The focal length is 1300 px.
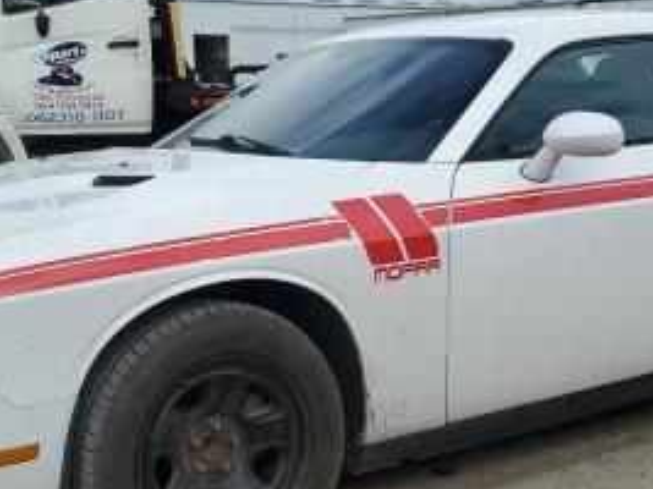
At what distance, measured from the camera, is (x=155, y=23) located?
932 centimetres

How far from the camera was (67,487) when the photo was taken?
131 inches

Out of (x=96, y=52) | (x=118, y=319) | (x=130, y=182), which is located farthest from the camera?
(x=96, y=52)

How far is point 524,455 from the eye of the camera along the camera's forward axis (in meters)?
4.63

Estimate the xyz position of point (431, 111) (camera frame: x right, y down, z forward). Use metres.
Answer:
(0.33, -0.42, 4.14)

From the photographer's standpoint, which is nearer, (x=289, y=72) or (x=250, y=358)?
(x=250, y=358)

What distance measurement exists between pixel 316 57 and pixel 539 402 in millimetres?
1615

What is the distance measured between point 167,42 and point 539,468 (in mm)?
5646

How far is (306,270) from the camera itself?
11.7ft

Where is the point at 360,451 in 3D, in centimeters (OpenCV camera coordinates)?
(10, 61, 384)

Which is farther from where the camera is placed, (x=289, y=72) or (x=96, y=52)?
(x=96, y=52)

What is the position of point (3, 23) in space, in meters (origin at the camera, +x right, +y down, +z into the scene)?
(-2.09, -1.43, 8.52)

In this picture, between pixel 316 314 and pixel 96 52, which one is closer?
pixel 316 314

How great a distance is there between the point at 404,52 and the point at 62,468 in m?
1.98

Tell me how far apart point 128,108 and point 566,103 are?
5.33m

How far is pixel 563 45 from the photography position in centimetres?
440

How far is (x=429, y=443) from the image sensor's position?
396cm

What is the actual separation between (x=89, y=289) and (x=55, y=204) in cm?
50

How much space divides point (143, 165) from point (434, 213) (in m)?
1.03

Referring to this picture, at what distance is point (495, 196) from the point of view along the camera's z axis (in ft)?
12.9

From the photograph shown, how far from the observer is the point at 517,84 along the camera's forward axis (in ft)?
13.8

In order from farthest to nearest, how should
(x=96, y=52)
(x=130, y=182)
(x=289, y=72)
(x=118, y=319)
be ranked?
(x=96, y=52) > (x=289, y=72) > (x=130, y=182) > (x=118, y=319)

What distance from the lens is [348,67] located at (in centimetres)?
464
